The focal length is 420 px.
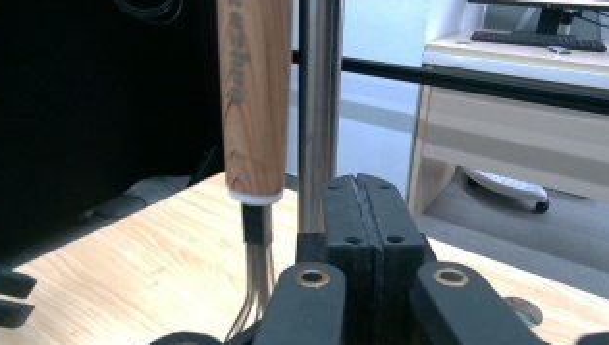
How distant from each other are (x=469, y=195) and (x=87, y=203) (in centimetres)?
164.3

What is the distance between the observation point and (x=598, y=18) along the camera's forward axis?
5.611 feet

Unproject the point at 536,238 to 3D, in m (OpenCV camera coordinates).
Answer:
(0.934, 0.263, 1.637)

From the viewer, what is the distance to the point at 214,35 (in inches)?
60.05

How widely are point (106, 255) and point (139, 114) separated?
1.204 m

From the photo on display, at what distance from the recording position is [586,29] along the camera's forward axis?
174.7 cm

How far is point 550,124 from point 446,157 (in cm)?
36.6

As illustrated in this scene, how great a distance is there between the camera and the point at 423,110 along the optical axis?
1.516m

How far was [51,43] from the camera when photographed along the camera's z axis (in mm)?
1331

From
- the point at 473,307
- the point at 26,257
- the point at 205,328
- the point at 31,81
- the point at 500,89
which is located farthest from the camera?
the point at 26,257

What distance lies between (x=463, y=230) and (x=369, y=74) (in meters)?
0.823

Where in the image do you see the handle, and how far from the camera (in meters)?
(255, 68), 0.123 meters

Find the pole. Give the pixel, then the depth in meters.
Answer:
(320, 68), 0.176 meters

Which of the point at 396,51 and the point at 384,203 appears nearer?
the point at 384,203

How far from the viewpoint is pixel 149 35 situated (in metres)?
1.580

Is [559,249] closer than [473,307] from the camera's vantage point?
No

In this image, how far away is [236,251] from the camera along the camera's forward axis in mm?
580

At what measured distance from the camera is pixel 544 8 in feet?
5.194

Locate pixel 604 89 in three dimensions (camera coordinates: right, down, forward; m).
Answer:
(0.836, -0.231, 1.136)
